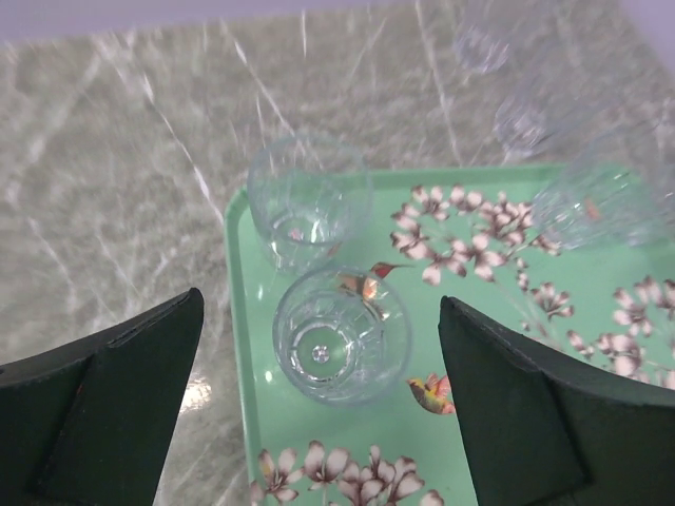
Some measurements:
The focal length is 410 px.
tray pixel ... (254, 401)
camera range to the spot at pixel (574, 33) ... 54.9 cm.
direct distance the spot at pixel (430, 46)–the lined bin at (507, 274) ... Not in this picture.
